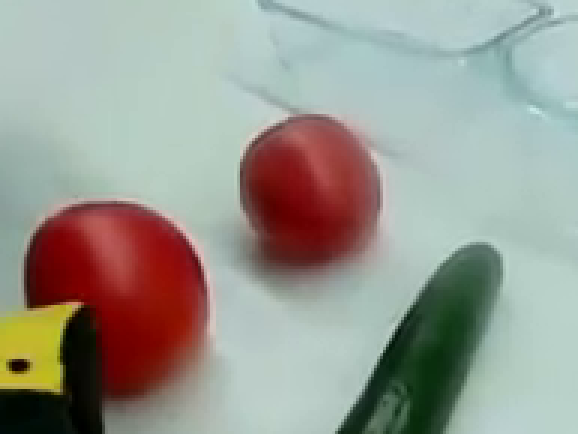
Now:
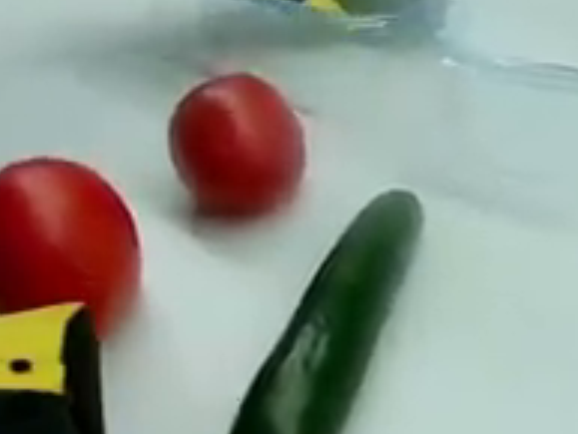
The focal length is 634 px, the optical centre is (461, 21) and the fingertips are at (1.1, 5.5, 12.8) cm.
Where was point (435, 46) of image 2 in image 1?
[517, 88]
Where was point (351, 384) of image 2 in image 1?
out of view
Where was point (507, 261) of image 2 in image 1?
out of view
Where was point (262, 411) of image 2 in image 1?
out of view
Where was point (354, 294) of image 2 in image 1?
[435, 357]
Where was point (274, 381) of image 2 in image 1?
out of view
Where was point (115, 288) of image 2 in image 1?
[180, 338]
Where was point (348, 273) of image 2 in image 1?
[429, 334]
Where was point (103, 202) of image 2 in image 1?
[170, 247]
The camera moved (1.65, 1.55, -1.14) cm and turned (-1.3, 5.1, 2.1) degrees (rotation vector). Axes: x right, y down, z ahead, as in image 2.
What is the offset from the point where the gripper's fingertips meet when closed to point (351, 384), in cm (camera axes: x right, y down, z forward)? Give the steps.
Match in image 1: out of view, so can't triangulate
Depth ~ 17.9 cm
Right of the camera ~ -3.5 cm
Down from the camera ~ 11.8 cm
Offset = (right, down, depth) - fingertips = (-3.5, 11.8, 17.9) - (1.1, 5.5, 12.8) = (-4.6, 6.3, 5.1) cm
Between the fingers? no
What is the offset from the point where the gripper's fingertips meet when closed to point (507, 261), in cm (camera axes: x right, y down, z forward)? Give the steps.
Match in image 1: out of view, so can't triangulate
Depth ~ 26.7 cm
Right of the camera ~ 2.1 cm
Down from the camera ~ 10.7 cm
Offset = (right, down, depth) - fingertips = (2.1, 10.7, 26.7) - (1.1, 5.5, 12.8) = (1.0, 5.2, 13.9) cm
Between the fingers? no
